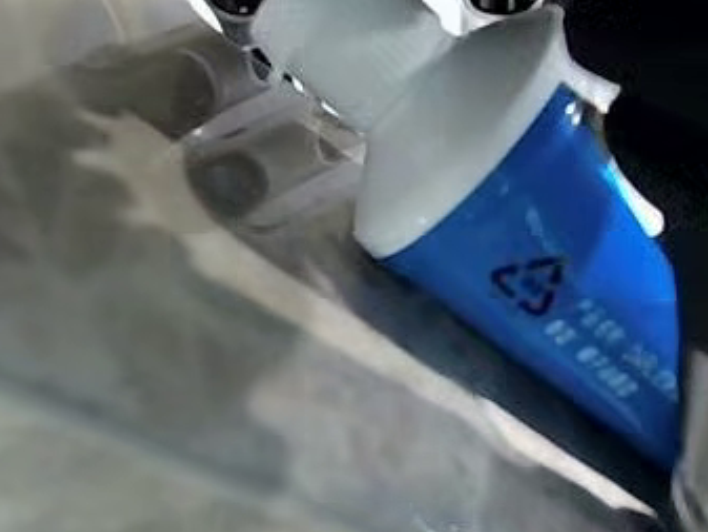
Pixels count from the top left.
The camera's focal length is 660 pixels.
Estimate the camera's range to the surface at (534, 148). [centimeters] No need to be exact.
11 centimeters
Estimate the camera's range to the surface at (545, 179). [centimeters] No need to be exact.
11 centimeters
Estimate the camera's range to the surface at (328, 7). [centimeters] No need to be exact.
10 centimeters
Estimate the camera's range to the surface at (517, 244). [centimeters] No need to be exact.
12 centimeters
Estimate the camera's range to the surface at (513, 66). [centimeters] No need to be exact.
10 centimeters
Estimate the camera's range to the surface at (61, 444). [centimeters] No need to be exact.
10 centimeters
